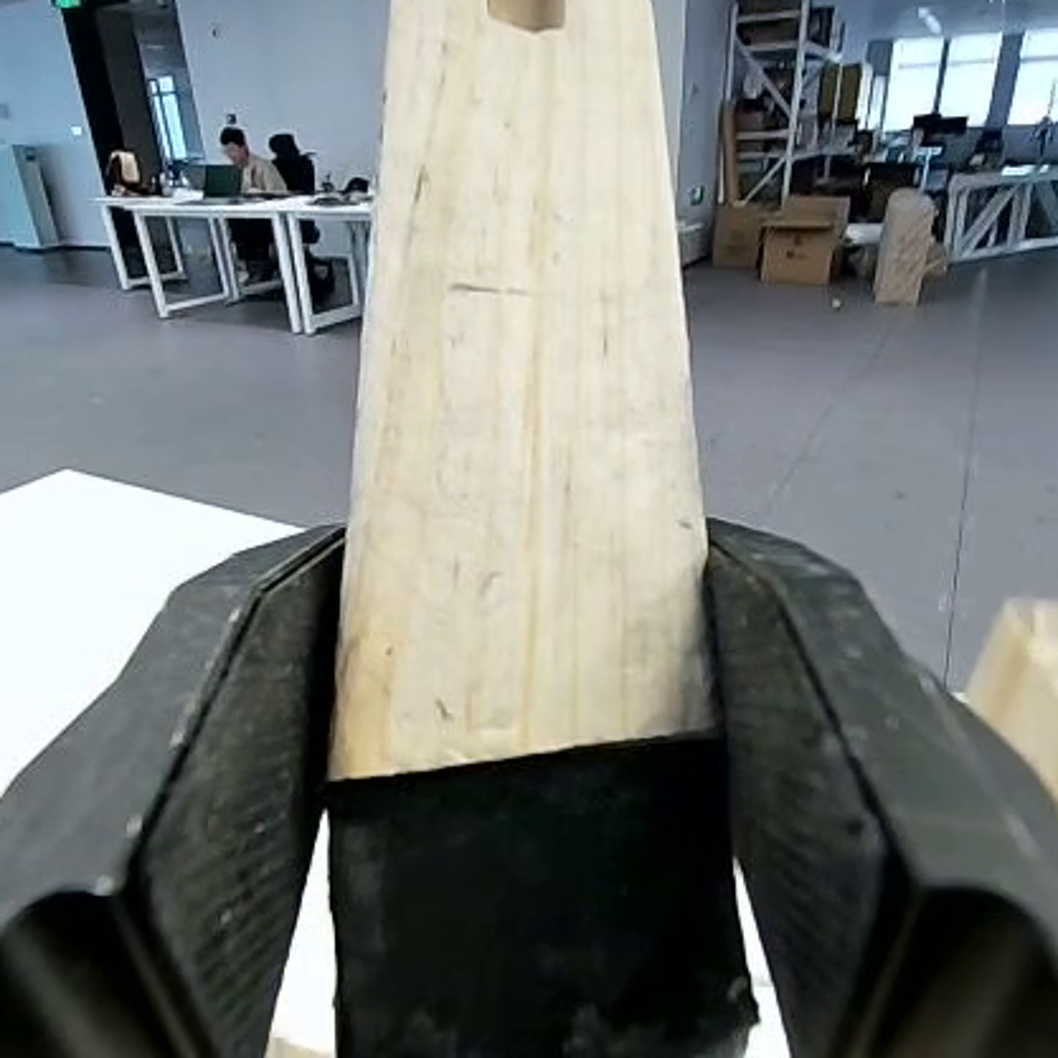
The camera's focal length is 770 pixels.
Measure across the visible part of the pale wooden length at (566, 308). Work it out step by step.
True size ≈ 3.7 cm
Opposite edges: (371, 308), (681, 308)
Apparent size = 681 - 371 = 310 px
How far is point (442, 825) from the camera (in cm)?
7.4
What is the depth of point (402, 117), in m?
0.095
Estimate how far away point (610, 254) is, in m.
0.093
